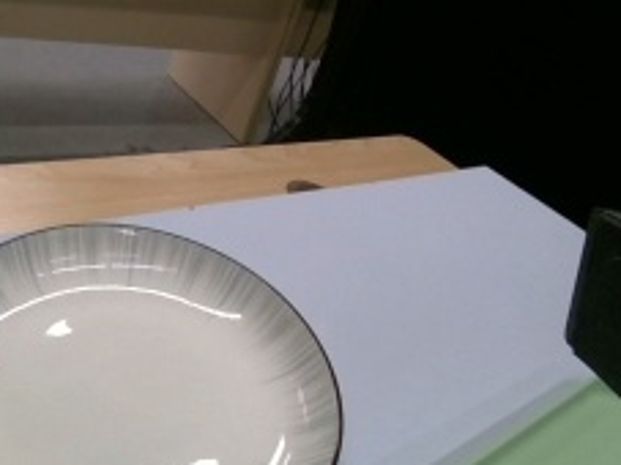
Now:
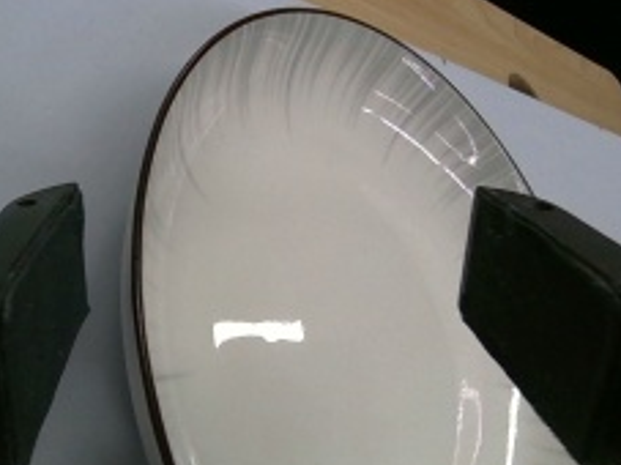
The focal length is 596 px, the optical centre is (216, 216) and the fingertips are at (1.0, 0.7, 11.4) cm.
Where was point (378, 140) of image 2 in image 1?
[119, 277]
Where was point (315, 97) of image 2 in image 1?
[57, 272]
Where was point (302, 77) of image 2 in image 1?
[40, 267]
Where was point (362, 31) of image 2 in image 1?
[64, 231]
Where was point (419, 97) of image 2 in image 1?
[130, 245]
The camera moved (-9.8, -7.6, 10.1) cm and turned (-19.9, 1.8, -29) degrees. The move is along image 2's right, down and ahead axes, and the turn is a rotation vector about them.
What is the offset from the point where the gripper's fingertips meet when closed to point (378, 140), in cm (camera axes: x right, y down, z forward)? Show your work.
Match in image 1: (119, 277)
Lens distortion: small
With the camera's turn undone = (119, 277) rotated by (19.9, -1.8, 29) degrees = (131, 12)
Shift in x = 131 - 378 = -247 px
Pixels from centre = 131 - 216 = -85 px
Depth = (focal length * move right - pixels from centre * move ahead) / shift = (596 * (-9.8) - (-85) * 10.1) / (-247) = (-5840.8 - (-858.5)) / (-247) = -4982.3 / (-247) = 20.2 cm
Right of the camera = (x - centre x) * depth / focal length = (378 - 216) * 20.2 / 596 = 5.5 cm
Down from the camera = (y - centre y) * depth / focal length = (140 - 216) * 20.2 / 596 = -2.6 cm
From the fingertips = (right, down, depth) - fingertips = (5.5, -2.6, 20.2) - (1.0, 0.7, 11.4) = (4.5, -3.3, 8.8) cm
Is that point where the fingertips would close? no
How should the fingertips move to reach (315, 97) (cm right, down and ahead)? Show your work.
Match in image 1: (57, 272)
Lens distortion: small
With the camera's turn undone = (57, 272) rotated by (19.9, -1.8, 29) degrees = (75, -26)
Shift in x = 75 - 315 = -240 px
Pixels from centre = 75 - 216 = -141 px
Depth = (focal length * move right - pixels from centre * move ahead) / shift = (596 * (-9.8) - (-141) * 10.1) / (-240) = (-5840.8 - (-1424.1)) / (-240) = -4416.7 / (-240) = 18.4 cm
Right of the camera = (x - centre x) * depth / focal length = (315 - 216) * 18.4 / 596 = 3.1 cm
Down from the camera = (y - centre y) * depth / focal length = (97 - 216) * 18.4 / 596 = -3.7 cm
From the fingertips = (right, down, depth) - fingertips = (3.1, -3.7, 18.4) - (1.0, 0.7, 11.4) = (2.1, -4.4, 7.0) cm
Is that point where the fingertips would close? no
